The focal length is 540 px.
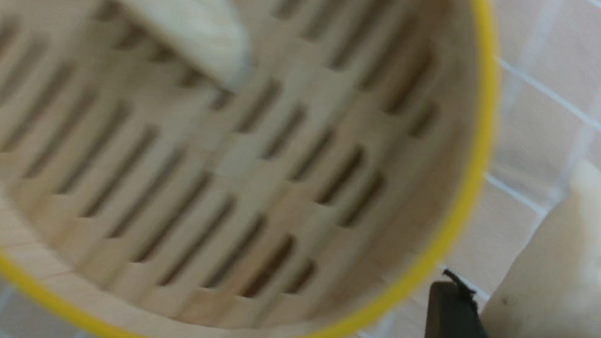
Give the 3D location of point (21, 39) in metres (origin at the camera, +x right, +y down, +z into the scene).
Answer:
(-0.119, -0.055, 0.243)

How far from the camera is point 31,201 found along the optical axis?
23.7 cm

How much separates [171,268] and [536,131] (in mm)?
183

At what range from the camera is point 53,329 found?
265mm

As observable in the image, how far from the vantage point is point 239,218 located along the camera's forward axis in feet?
0.756

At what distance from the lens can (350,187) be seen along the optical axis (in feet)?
0.746

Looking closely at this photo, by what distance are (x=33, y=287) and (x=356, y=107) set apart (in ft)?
0.453

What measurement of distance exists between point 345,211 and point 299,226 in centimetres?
2.0

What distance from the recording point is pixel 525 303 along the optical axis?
0.378 feet

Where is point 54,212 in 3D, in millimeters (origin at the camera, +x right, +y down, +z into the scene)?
(-103, 19, 235)

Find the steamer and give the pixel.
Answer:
(477, 144)

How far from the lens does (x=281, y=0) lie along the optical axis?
23.2 centimetres

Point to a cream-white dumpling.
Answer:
(567, 300)

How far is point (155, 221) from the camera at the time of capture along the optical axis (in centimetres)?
23.3

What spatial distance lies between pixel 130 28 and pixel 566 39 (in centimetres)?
20.4

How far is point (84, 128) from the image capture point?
0.778ft
